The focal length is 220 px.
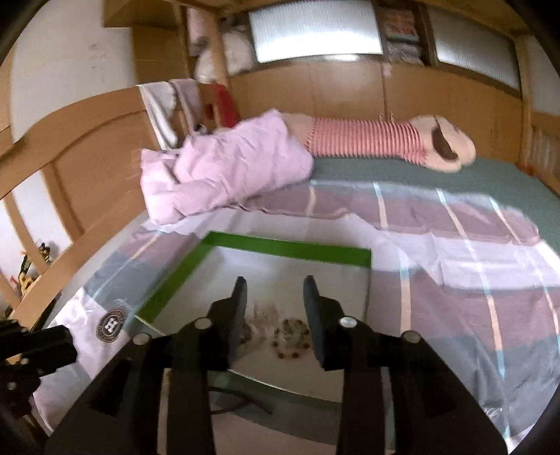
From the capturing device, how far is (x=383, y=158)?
2.631 feet

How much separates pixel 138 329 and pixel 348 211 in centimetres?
49.8

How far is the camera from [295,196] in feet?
1.97

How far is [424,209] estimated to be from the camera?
0.45m

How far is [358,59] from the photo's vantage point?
791 millimetres

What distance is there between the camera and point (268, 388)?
0.651 ft

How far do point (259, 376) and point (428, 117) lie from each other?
111.9 cm

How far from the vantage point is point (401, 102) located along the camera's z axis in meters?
0.83

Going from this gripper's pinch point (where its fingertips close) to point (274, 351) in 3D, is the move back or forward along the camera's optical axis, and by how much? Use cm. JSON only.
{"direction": "forward", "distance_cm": 11.4}

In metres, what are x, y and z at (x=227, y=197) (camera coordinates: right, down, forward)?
(-0.138, -0.084, 0.585)

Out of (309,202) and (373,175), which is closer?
(309,202)

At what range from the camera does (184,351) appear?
60 mm

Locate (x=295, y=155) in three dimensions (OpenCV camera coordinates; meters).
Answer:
(0.057, -0.221, 0.636)

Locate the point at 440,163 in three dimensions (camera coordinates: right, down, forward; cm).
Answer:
(63.0, -25.0, 62.9)

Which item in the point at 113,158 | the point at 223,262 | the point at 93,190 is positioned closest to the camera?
the point at 223,262

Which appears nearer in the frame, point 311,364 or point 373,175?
point 311,364

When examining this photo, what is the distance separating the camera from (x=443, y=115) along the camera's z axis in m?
0.77

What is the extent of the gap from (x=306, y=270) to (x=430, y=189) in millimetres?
496

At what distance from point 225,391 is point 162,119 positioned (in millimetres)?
815

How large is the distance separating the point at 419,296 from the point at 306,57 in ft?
4.02

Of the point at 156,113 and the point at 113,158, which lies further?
the point at 156,113

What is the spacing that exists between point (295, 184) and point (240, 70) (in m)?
0.86

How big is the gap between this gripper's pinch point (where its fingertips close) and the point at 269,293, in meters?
0.21

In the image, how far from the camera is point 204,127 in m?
0.81

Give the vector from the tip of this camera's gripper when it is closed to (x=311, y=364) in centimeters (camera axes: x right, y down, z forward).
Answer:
(4.1, 12.8, 9.1)

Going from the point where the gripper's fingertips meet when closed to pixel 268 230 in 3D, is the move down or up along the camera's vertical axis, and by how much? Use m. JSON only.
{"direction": "up", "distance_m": 0.030}

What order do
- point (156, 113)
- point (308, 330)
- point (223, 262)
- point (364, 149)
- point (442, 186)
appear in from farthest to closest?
point (364, 149) → point (156, 113) → point (442, 186) → point (223, 262) → point (308, 330)
